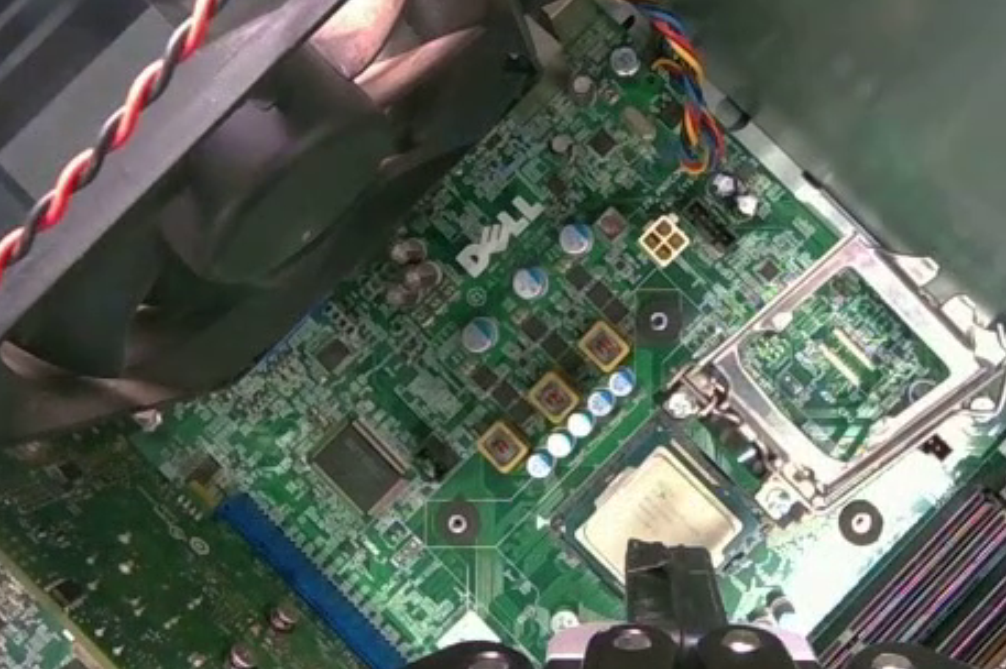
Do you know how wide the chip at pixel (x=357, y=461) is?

about 0.024 metres

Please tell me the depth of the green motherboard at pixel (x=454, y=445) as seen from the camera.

about 0.232 metres

